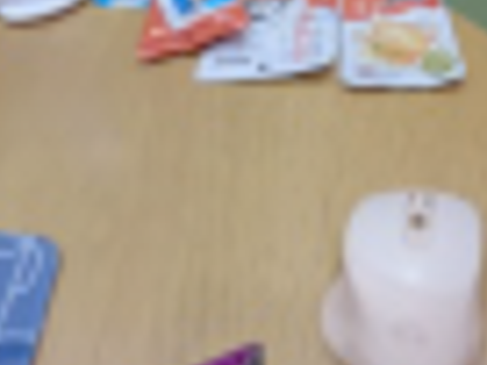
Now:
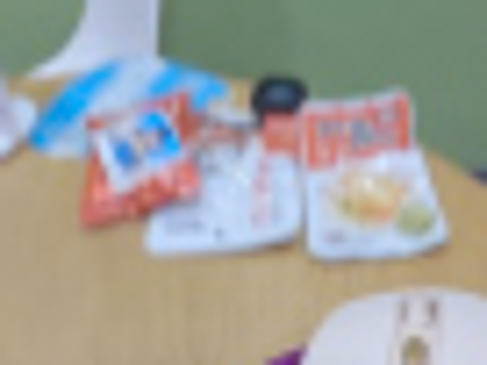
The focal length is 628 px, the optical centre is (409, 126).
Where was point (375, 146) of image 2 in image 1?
[407, 3]
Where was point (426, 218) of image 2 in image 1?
[447, 61]
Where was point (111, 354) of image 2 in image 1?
[158, 160]
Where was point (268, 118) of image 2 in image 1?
out of view
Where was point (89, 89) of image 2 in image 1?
out of view
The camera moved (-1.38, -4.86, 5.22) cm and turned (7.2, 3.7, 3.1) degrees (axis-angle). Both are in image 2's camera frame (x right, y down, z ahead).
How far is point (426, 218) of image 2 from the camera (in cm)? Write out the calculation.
In image 1: (447, 61)
Lens distortion: small
With the camera's turn undone = (447, 61) rotated by (-7.2, -3.7, -3.1) degrees = (405, 139)
Shift in y = 139 - 218 = -79 px
Pixels from centre = 139 - 126 = 13 px
Depth = (focal length * move down - pixels from centre * move ahead) / shift = (628 * (-4.86) - 13 * 5.22) / (-79) = (-3052.08 - 67.86) / (-79) = -3119.94 / (-79) = 39.5 cm
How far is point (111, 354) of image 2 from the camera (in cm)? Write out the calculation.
In image 1: (158, 160)
Lens distortion: too large to triangulate
Depth by eye: about 29.4 cm
